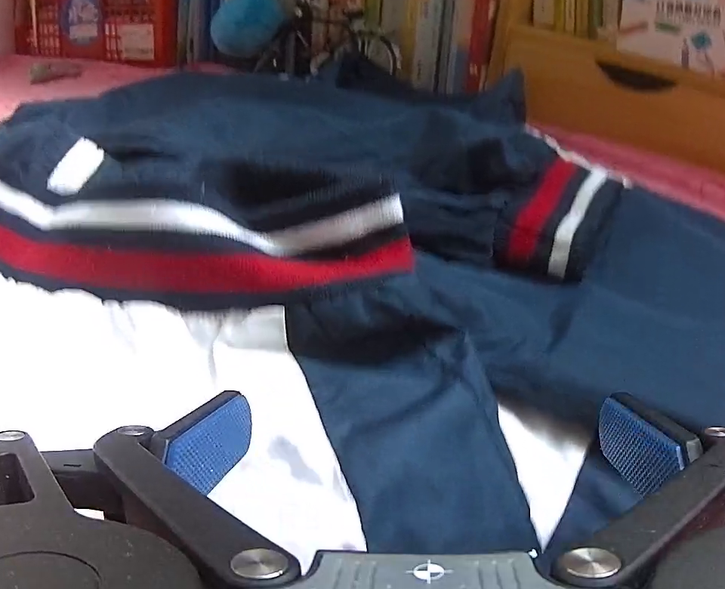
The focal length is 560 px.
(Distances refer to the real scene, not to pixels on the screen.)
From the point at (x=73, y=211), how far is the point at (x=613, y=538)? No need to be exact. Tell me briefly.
About 0.22 meters.
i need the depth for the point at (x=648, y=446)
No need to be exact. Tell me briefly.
Roughly 0.10 meters from the viewpoint.
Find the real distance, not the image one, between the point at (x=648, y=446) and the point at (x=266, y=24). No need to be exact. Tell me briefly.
Estimated: 0.54 meters.
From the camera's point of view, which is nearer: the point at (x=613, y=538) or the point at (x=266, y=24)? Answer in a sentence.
The point at (x=613, y=538) is nearer.
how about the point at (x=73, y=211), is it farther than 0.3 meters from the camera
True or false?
False.
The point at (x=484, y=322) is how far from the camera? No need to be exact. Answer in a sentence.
It's 0.21 meters away.
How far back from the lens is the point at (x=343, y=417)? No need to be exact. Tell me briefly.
Roughly 0.17 meters from the viewpoint.
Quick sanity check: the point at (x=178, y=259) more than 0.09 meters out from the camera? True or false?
True.
